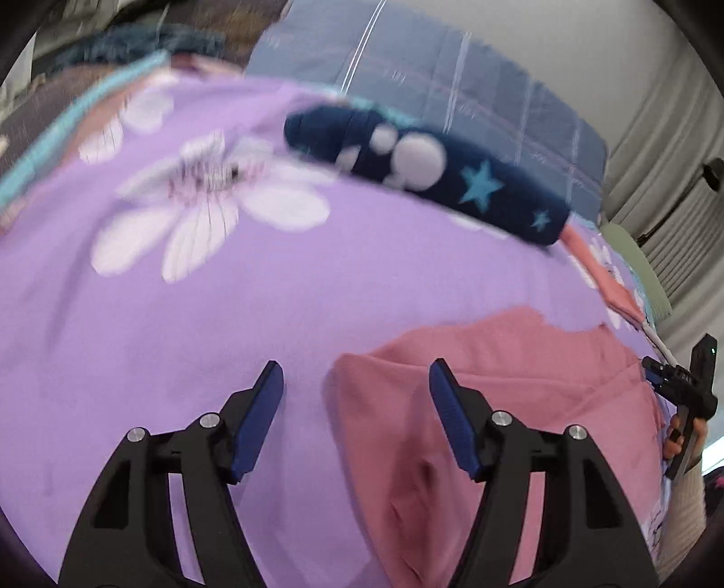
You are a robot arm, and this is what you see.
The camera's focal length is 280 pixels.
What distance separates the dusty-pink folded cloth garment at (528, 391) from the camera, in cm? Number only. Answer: 15.1
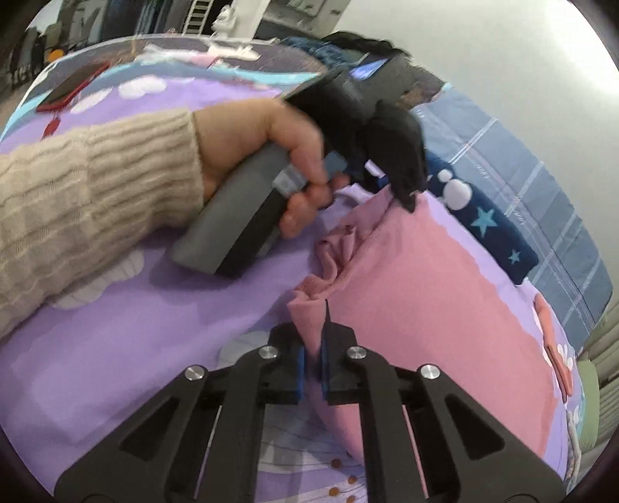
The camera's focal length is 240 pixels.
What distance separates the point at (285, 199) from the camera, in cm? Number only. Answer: 13.2
